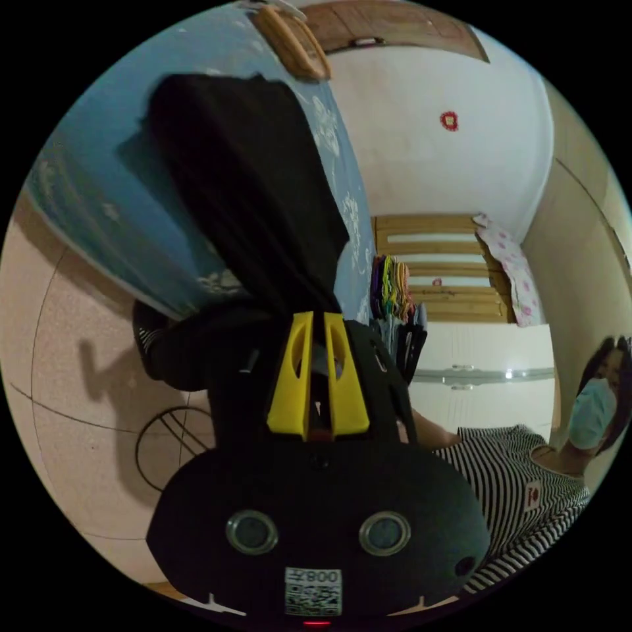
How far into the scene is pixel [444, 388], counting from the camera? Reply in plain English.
It's roughly 5 feet from the lens.
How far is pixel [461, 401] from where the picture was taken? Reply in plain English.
The camera is 5 feet from pixel [461, 401].
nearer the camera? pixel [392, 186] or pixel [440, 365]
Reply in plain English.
It's pixel [440, 365].
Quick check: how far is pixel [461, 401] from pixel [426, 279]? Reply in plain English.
About 5 feet.
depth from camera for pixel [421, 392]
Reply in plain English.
Pixel [421, 392] sits about 5 feet away.
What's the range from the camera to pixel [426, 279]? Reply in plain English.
It's 7 feet away.
